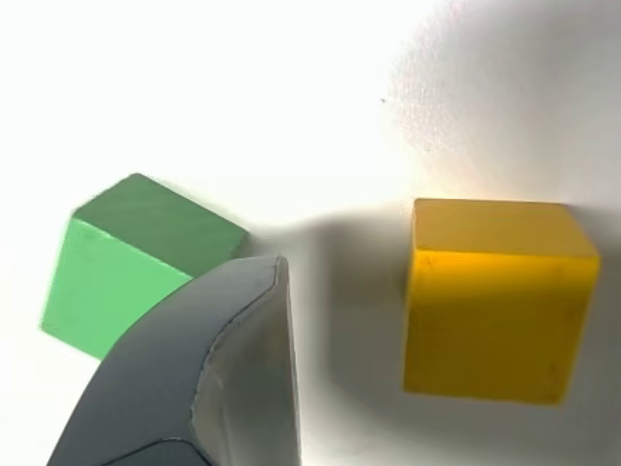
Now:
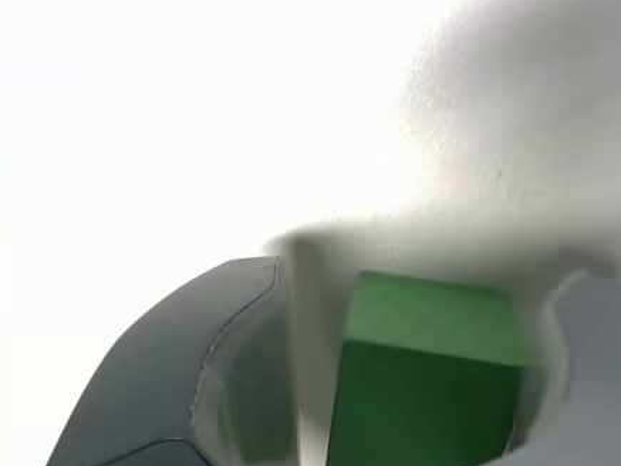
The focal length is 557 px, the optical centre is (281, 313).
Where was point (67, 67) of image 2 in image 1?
out of view
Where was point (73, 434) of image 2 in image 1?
on the gripper
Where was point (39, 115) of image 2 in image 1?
out of view
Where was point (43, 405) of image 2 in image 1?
out of view
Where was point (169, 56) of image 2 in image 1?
out of view
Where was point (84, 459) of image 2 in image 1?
on the gripper
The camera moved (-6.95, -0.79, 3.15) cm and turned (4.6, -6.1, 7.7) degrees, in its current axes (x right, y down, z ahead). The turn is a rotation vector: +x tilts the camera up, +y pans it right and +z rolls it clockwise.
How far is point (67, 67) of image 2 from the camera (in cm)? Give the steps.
Match in image 1: out of view, so can't triangulate
Estimated depth: about 14.9 cm
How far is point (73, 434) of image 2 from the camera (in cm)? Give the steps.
Match in image 1: it moves with the camera, so can't triangulate
Estimated depth: about 7.8 cm
